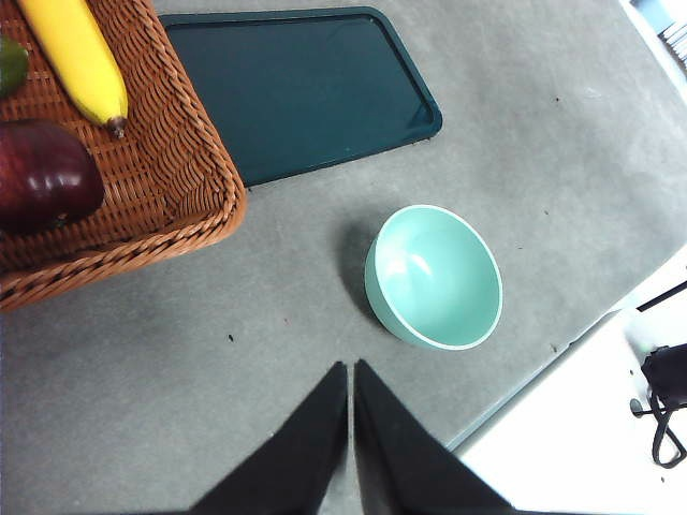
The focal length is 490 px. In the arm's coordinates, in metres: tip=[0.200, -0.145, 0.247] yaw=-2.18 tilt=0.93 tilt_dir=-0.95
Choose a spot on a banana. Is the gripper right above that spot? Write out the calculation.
Banana: at (75, 55)
Going straight down, the gripper lands at: (205, 464)
Error right in the picture: about -0.125 m
Error up in the picture: about 0.236 m
Picture right, in the arm's axes = (cos(yaw), sin(yaw)) = (cos(-2.18), sin(-2.18)) = (-0.572, -0.820)
Picture up, in the arm's axes = (-sin(yaw), cos(yaw)) = (0.820, -0.572)
Move = error right * picture right + error up * picture up = -0.125 * (-0.572, -0.820) + 0.236 * (0.820, -0.572) = (0.265, -0.032) m
Goal = tip + move = (0.200, -0.145) + (0.265, -0.032) = (0.465, -0.177) m
Distance to move = sqrt(0.265^2 + (-0.032)^2) = 0.267 m
Lined up (within 0.02 m)? 0.267 >= 0.02, so no
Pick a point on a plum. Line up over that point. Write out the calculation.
Plum: at (46, 175)
Going straight down, the gripper lands at: (205, 464)
Error right in the picture: about -0.115 m
Error up in the picture: about 0.135 m
Picture right, in the arm's axes = (cos(yaw), sin(yaw)) = (cos(-2.18), sin(-2.18)) = (-0.572, -0.820)
Picture up, in the arm's axes = (-sin(yaw), cos(yaw)) = (0.820, -0.572)
Move = error right * picture right + error up * picture up = -0.115 * (-0.572, -0.820) + 0.135 * (0.820, -0.572) = (0.176, 0.017) m
Goal = tip + move = (0.200, -0.145) + (0.176, 0.017) = (0.376, -0.128) m
Distance to move = sqrt(0.176^2 + 0.017^2) = 0.177 m
Lined up already (within 0.02 m)? 0.177 >= 0.02, so no
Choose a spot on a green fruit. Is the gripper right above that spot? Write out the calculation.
Green fruit: at (12, 64)
Going straight down, the gripper lands at: (205, 464)
Error right in the picture: about -0.155 m
Error up in the picture: about 0.213 m
Picture right, in the arm's axes = (cos(yaw), sin(yaw)) = (cos(-2.18), sin(-2.18)) = (-0.572, -0.820)
Picture up, in the arm's axes = (-sin(yaw), cos(yaw)) = (0.820, -0.572)
Move = error right * picture right + error up * picture up = -0.155 * (-0.572, -0.820) + 0.213 * (0.820, -0.572) = (0.263, 0.005) m
Goal = tip + move = (0.200, -0.145) + (0.263, 0.005) = (0.463, -0.140) m
Distance to move = sqrt(0.263^2 + 0.005^2) = 0.263 m
Lined up (within 0.02 m)? 0.263 >= 0.02, so no
